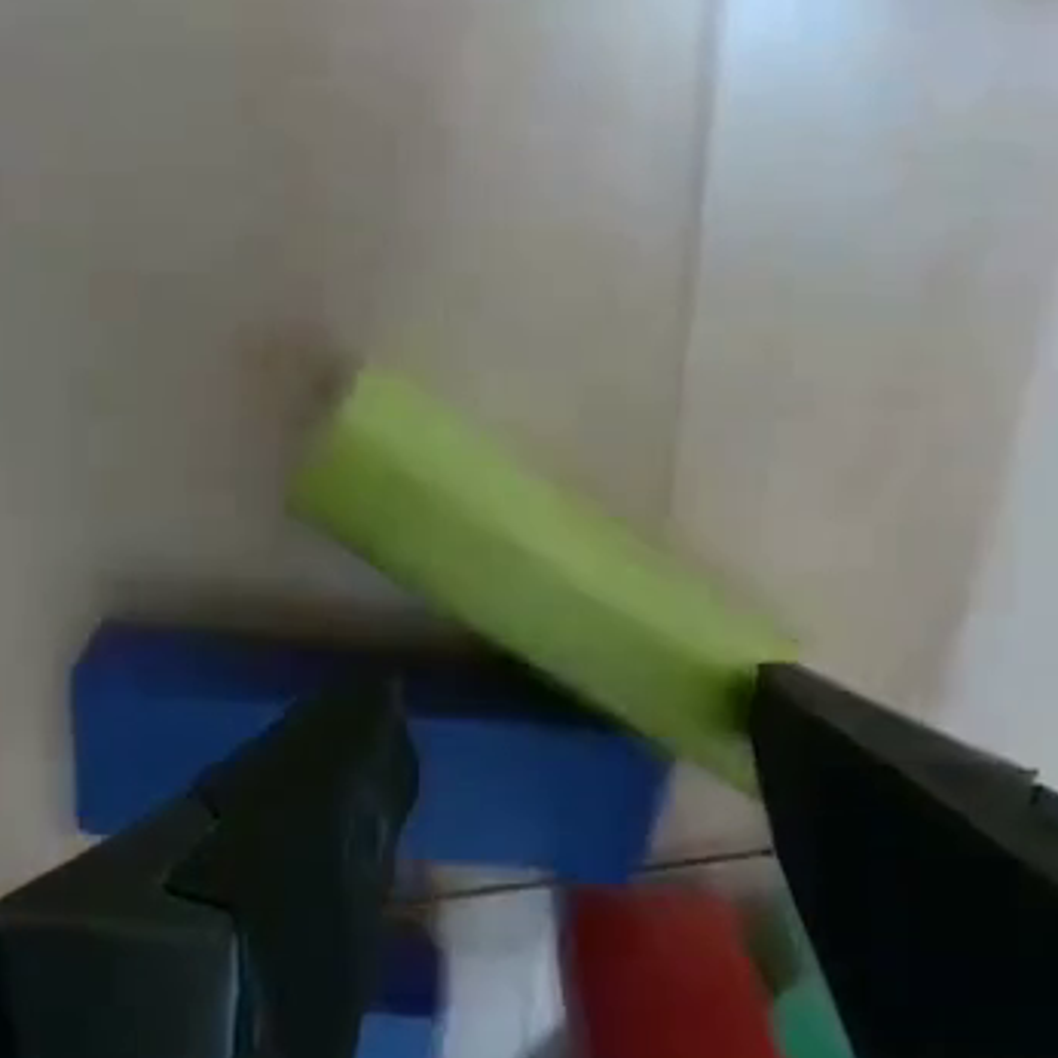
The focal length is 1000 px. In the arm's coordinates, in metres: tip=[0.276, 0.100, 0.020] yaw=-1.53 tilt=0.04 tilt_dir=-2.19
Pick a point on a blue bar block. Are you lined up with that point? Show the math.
Blue bar block: at (530, 790)
Going straight down, the gripper lands at: (595, 700)
Offset right in the picture ≈ -0.007 m
Offset up in the picture ≈ -0.021 m
Picture right, in the arm's axes = (cos(yaw), sin(yaw)) = (cos(-1.53), sin(-1.53)) = (0.041, -0.999)
Picture up, in the arm's axes = (-sin(yaw), cos(yaw)) = (0.999, 0.041)
Move = offset right · picture right + offset up · picture up = -0.007 · (0.041, -0.999) + (-0.021) · (0.999, 0.041) = (-0.021, 0.006) m
New position = tip + move = (0.276, 0.100) + (-0.021, 0.006) = (0.255, 0.106) m
Length of the move = √((-0.021)² + 0.006²) = 0.022 m
Lined up (within 0.02 m)? 0.022 ≥ 0.02, so no
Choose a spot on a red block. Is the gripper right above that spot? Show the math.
Red block: at (665, 973)
Going straight down, the gripper lands at: (595, 700)
Offset right in the picture ≈ 0.012 m
Offset up in the picture ≈ -0.050 m
Picture right, in the arm's axes = (cos(yaw), sin(yaw)) = (cos(-1.53), sin(-1.53)) = (0.041, -0.999)
Picture up, in the arm's axes = (-sin(yaw), cos(yaw)) = (0.999, 0.041)
Move = offset right · picture right + offset up · picture up = 0.012 · (0.041, -0.999) + (-0.050) · (0.999, 0.041) = (-0.049, -0.014) m
New position = tip + move = (0.276, 0.100) + (-0.049, -0.014) = (0.227, 0.086) m
Length of the move = √((-0.049)² + (-0.014)²) = 0.051 m
Lined up (within 0.02 m)? 0.051 ≥ 0.02, so no
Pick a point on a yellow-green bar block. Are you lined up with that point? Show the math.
Yellow-green bar block: at (527, 591)
Going straight down, the gripper lands at: (595, 700)
Offset right in the picture ≈ -0.008 m
Offset up in the picture ≈ 0.013 m
Picture right, in the arm's axes = (cos(yaw), sin(yaw)) = (cos(-1.53), sin(-1.53)) = (0.041, -0.999)
Picture up, in the arm's axes = (-sin(yaw), cos(yaw)) = (0.999, 0.041)
Move = offset right · picture right + offset up · picture up = -0.008 · (0.041, -0.999) + 0.013 · (0.999, 0.041) = (0.013, 0.009) m
New position = tip + move = (0.276, 0.100) + (0.013, 0.009) = (0.289, 0.109) m
Length of the move = √(0.013² + 0.009²) = 0.016 m
Lined up (within 0.02 m)? 0.016 < 0.02, so yes
